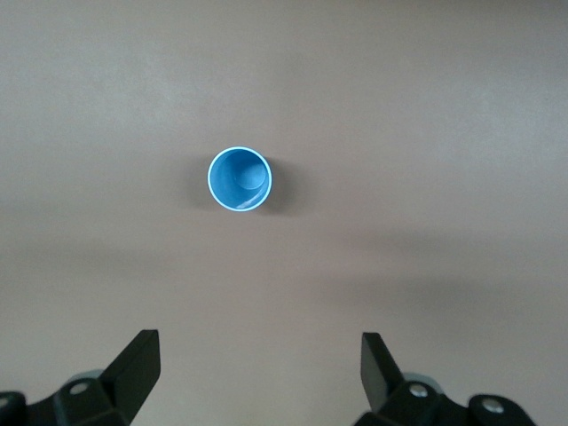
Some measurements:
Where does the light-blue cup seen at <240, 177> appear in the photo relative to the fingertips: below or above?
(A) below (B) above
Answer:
B
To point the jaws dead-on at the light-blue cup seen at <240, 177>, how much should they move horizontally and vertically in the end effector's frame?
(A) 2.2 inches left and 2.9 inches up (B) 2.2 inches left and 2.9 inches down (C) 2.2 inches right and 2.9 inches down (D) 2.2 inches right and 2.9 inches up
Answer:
A
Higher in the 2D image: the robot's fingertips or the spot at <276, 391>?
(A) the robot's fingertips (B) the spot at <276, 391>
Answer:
A
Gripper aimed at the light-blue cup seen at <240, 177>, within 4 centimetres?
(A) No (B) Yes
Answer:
A
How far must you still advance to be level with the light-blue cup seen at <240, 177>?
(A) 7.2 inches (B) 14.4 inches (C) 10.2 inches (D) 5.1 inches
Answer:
B
